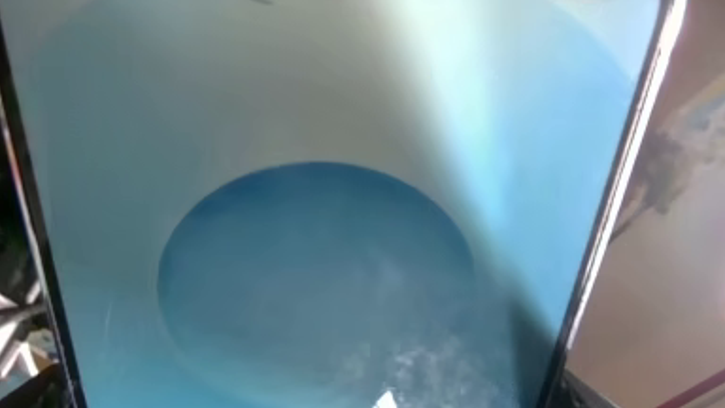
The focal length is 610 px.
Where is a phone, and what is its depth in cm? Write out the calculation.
Pixel: (323, 95)
Edges: (25, 209), (614, 209)
Apparent size = 614 − 25 = 589 px
Real size ≈ 6.7 cm
Depth = focal length × real size ÷ apparent size = 610 × 6.7 ÷ 589 = 6.9 cm
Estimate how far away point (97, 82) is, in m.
0.06
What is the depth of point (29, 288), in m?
0.43
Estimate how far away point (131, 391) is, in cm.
8.3
